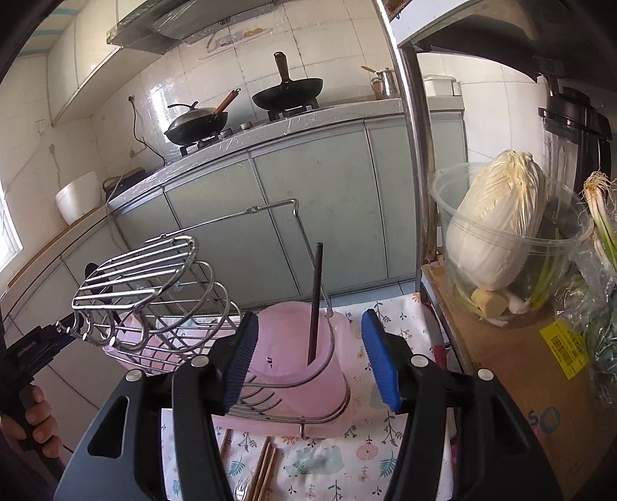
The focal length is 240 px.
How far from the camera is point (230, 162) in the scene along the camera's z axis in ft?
2.448

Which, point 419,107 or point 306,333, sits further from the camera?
point 419,107

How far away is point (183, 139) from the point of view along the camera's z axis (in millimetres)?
890

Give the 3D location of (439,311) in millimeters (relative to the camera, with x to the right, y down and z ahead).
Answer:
(189, 83, 304)

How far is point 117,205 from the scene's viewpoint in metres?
0.809

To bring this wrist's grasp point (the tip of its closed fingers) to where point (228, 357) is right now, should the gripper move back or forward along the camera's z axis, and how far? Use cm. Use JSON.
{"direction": "back", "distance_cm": 4.9}

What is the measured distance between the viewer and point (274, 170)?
0.762 m

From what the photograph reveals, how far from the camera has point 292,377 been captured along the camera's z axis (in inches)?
5.09

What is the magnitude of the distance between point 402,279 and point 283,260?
532 mm

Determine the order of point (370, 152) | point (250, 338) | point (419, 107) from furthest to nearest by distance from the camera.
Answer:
point (370, 152) → point (419, 107) → point (250, 338)

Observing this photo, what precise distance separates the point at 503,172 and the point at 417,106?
0.468ft

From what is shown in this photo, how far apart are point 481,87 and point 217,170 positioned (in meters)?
0.933

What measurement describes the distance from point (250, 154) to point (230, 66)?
30.96 inches

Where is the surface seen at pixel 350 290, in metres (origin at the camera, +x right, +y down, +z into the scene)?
(0.181, 0.161, 1.043)

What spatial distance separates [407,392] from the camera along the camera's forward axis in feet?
0.209

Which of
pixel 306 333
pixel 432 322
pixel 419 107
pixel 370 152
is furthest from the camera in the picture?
pixel 370 152

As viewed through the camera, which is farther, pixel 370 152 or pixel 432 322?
pixel 370 152

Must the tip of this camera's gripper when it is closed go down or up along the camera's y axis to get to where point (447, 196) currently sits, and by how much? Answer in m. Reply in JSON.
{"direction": "up", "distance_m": 0.115}

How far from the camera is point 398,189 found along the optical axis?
0.784 m

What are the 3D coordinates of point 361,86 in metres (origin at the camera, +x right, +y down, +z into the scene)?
(0.278, -0.900, 1.021)

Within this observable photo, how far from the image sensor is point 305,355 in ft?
0.449

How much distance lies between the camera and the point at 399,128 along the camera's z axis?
66.8 cm

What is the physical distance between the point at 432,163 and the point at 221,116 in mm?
957

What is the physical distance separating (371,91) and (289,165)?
2.483 ft

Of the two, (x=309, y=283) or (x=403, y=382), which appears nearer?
(x=403, y=382)

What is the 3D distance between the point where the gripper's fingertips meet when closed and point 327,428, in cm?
15.7

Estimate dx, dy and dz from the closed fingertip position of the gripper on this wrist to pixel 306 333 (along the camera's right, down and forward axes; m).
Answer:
(-0.004, 0.015, 0.019)
